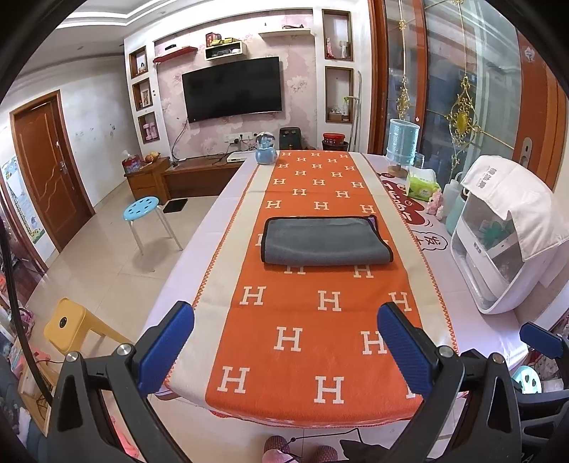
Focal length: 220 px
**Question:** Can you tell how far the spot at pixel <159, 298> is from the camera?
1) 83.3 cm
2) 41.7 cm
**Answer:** 2)

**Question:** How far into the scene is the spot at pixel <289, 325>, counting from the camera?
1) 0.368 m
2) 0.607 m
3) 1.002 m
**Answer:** 1)

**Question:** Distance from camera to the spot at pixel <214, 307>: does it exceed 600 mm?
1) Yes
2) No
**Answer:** 2)

